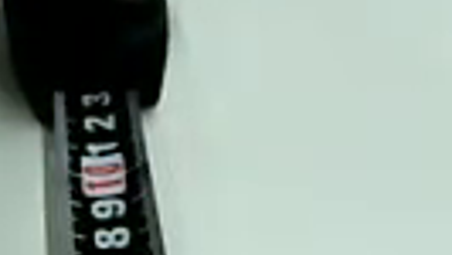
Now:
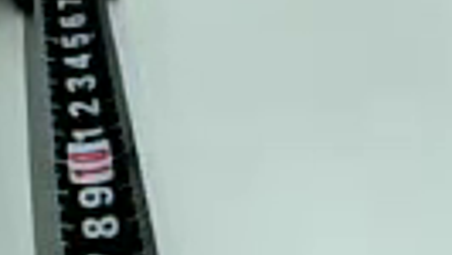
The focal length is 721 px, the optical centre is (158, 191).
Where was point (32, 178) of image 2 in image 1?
out of view
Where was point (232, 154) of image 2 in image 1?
out of view
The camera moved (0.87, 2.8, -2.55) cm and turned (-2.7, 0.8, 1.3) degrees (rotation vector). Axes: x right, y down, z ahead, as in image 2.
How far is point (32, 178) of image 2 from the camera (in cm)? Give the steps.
In image 1: out of view, so can't triangulate
Depth by eye: about 19.0 cm
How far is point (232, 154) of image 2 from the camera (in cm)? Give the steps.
In image 1: out of view, so can't triangulate
Depth by eye: about 19.5 cm
